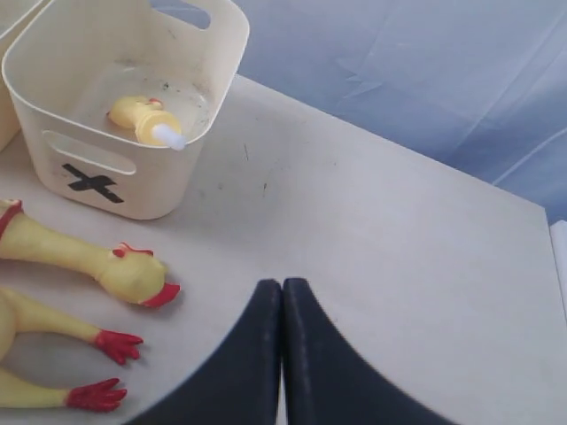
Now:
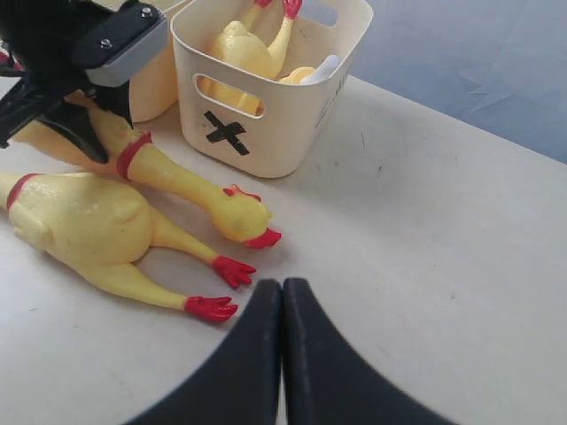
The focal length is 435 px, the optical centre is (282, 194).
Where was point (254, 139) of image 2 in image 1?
[128, 190]
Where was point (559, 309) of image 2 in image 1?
[423, 313]
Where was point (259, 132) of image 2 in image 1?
[133, 186]
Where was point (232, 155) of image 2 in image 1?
[103, 202]
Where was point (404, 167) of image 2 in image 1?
[288, 182]
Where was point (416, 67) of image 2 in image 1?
[295, 53]
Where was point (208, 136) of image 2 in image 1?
[71, 185]
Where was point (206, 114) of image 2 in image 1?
[65, 166]
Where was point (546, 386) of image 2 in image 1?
[414, 393]
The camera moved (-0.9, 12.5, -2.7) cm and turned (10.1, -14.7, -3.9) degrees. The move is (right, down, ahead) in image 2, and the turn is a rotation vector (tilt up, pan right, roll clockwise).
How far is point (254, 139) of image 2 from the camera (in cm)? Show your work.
Match in image 1: (128, 190)
Lens distortion: small
Without the rotation = (128, 190) rotated by (-10.1, 14.7, 3.9) degrees = (243, 259)
Parallax in y = 259 − 139 = 120 px
Pixels from centre = 259 − 194 = 65 px
Depth = (focal length × move down − pixels from centre × move ahead) ÷ parallax = (435 × 12.5 − 65 × (-2.7)) ÷ 120 = (5437.5 − (-175.5)) ÷ 120 = 5613 ÷ 120 = 46.8 cm
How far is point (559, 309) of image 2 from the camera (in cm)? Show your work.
Match in image 1: (423, 313)
Lens distortion: small
Without the rotation = (423, 313) rotated by (-10.1, 14.7, 3.9) degrees = (565, 440)
Parallax in y = 440 − 309 = 131 px
Pixels from centre = 440 − 194 = 246 px
Depth = (focal length × move down − pixels from centre × move ahead) ÷ parallax = (435 × 12.5 − 246 × (-2.7)) ÷ 131 = (5437.5 − (-664.2)) ÷ 131 = 6101.7 ÷ 131 = 46.6 cm
